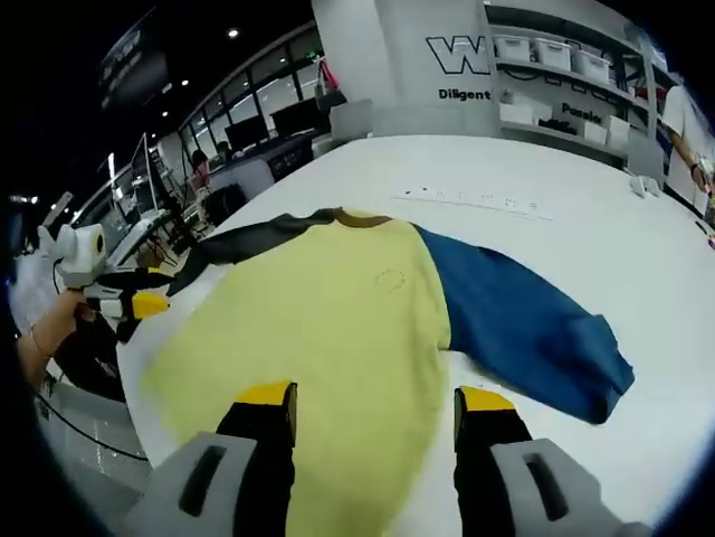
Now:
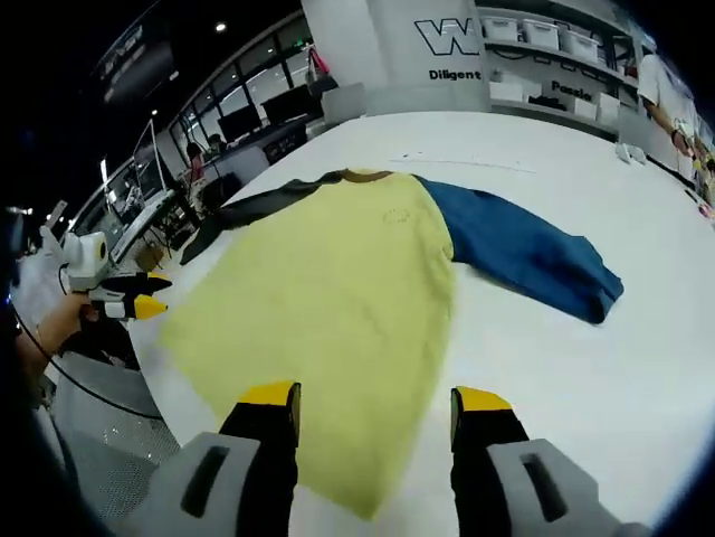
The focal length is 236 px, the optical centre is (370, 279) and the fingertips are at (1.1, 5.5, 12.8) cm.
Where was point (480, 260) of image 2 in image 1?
[480, 349]
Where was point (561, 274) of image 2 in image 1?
[568, 367]
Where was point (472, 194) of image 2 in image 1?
[478, 253]
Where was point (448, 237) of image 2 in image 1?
[446, 317]
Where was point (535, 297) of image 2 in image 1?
[537, 398]
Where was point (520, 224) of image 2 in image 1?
[530, 299]
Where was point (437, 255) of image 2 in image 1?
[430, 349]
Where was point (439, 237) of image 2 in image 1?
[435, 317]
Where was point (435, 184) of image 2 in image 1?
[437, 237]
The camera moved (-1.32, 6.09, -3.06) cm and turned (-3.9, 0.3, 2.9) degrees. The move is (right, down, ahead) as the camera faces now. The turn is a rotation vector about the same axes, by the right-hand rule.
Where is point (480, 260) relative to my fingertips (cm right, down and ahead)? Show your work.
Match in image 1: (480, 349)
Lens distortion: too large to triangulate
Depth by eye: about 20.6 cm
Right of the camera: about 10.5 cm
Down from the camera: about -1.8 cm
From the fingertips = (right, down, depth) - fingertips = (10.5, -1.8, 20.6) - (1.1, 5.5, 12.8) = (9.4, -7.3, 7.8) cm
Is that point where the fingertips would close? no
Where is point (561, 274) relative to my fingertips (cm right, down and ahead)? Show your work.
Match in image 1: (568, 367)
Lens distortion: too large to triangulate
Depth by eye: about 17.1 cm
Right of the camera: about 18.3 cm
Down from the camera: about -0.5 cm
From the fingertips = (right, down, depth) - fingertips = (18.3, -0.5, 17.1) - (1.1, 5.5, 12.8) = (17.2, -6.0, 4.3) cm
Is that point where the fingertips would close? no
